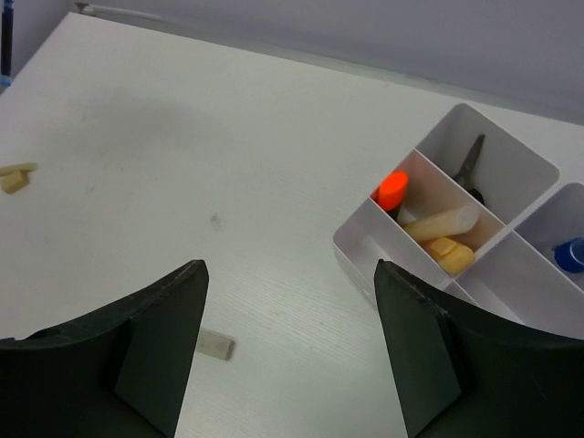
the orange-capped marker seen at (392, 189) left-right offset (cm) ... 8.4 to the right
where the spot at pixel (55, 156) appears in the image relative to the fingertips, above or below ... above
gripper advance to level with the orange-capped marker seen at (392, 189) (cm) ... 12.8
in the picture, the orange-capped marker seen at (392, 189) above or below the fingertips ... above
